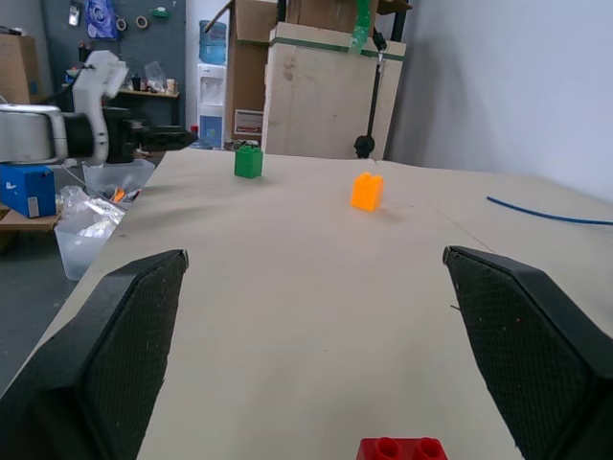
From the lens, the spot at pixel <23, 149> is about 343 mm away.
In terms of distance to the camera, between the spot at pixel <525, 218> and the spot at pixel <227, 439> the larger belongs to the spot at pixel <525, 218>.
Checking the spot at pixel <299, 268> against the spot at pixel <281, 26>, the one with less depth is the spot at pixel <299, 268>.
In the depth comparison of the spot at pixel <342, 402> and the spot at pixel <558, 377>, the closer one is the spot at pixel <558, 377>.
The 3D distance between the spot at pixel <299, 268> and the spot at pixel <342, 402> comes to 147 mm.
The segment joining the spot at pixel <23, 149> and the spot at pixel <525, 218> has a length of 640 mm.
